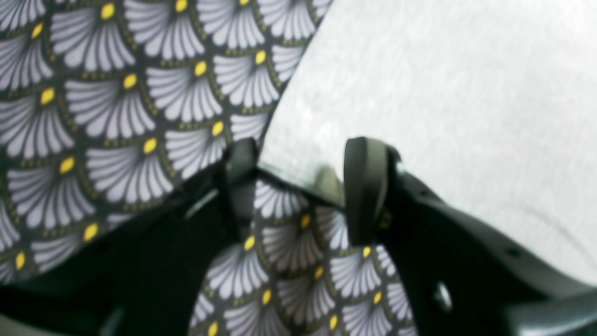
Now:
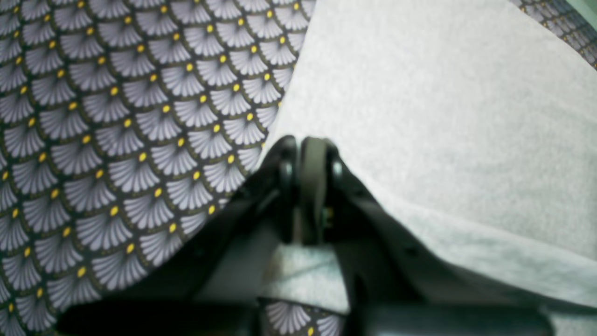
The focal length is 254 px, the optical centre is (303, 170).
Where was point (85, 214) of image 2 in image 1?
out of view
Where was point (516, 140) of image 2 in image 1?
out of view
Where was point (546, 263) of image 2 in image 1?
out of view
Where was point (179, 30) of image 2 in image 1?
out of view
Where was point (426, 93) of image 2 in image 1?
out of view
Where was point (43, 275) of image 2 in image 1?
out of view
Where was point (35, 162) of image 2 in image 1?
out of view
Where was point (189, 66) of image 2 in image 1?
out of view
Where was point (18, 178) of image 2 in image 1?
out of view
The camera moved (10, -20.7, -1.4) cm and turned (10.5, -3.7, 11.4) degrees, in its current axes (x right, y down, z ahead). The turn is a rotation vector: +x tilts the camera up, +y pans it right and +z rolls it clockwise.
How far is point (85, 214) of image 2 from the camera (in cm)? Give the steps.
Match in image 1: out of view, so can't triangulate
Estimated depth ≈ 16.5 cm
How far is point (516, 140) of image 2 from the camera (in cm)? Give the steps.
Match in image 1: out of view, so can't triangulate
Estimated depth ≈ 24.9 cm
